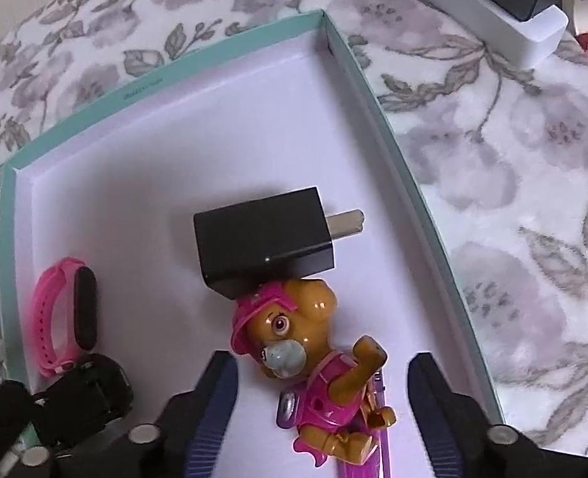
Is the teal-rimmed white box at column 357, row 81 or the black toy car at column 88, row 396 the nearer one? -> The black toy car.
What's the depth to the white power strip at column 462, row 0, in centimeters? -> 19.5 centimeters.
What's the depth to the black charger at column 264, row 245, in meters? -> 0.145 meters.
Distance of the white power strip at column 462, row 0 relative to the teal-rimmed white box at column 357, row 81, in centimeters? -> 10.2 centimeters.
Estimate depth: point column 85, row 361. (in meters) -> 0.163 meters.
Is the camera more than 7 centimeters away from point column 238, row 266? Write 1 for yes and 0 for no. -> 1
